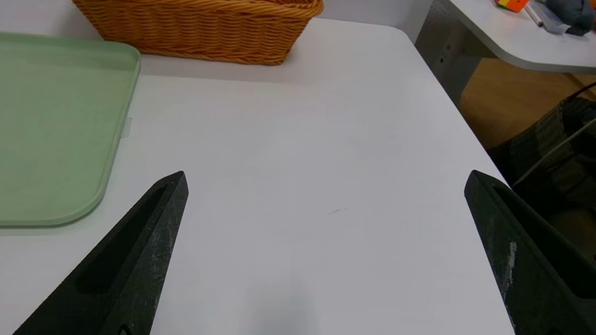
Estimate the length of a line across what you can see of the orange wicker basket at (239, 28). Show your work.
True span ≈ 23.8 cm
Opposite edges: (96, 29), (303, 29)
Apparent span = 303 − 96 = 207 px
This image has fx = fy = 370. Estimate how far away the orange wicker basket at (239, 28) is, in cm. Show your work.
Distance from the camera = focal length × true span ÷ apparent span = 370 × 23.8 ÷ 207 = 42.5 cm
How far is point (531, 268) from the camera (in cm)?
8.2
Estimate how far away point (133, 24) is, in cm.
40.7
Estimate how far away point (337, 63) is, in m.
0.50
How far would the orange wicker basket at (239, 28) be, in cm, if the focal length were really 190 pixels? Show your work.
Distance from the camera = focal length × true span ÷ apparent span = 190 × 23.8 ÷ 207 = 21.8 cm
